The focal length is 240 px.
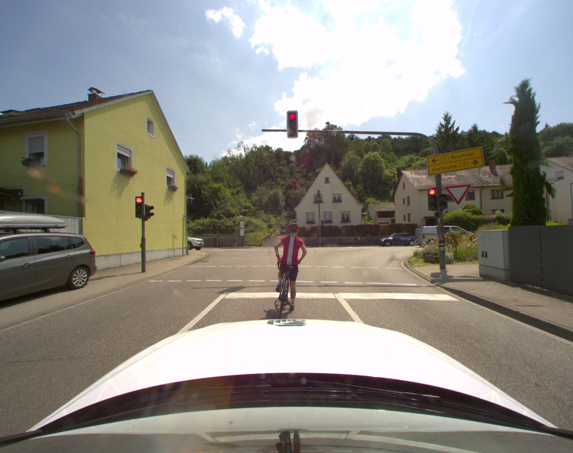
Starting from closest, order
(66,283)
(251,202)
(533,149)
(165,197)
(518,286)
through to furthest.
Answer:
(518,286) → (66,283) → (533,149) → (165,197) → (251,202)

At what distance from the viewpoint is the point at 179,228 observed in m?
16.4

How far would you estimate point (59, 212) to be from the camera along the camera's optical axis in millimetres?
9494

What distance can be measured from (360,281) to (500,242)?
12.7 ft

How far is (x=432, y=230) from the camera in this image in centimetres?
2112

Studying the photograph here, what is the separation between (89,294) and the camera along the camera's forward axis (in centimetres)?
614

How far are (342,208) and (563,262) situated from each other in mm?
30107

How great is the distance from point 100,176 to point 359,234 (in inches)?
1024

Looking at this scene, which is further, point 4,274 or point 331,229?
point 331,229

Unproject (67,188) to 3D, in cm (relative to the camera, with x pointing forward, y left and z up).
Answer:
(946, 893, 152)

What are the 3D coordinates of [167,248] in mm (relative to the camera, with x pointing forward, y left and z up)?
(14835, 7561, -1354)

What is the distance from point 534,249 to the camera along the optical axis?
18.3ft

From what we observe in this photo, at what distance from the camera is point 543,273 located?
17.6 ft

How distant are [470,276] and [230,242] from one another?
89.6 feet

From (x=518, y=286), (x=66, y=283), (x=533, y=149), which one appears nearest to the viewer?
(x=518, y=286)

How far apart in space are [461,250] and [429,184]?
1057 inches

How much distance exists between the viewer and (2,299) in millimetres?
4964

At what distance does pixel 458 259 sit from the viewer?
11.0m

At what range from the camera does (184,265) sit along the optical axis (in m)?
11.8

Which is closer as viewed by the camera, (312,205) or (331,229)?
(331,229)

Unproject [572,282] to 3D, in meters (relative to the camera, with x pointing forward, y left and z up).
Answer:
(4.77, -5.73, -1.10)

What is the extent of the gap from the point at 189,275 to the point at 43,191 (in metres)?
7.39

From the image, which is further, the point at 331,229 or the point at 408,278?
the point at 331,229
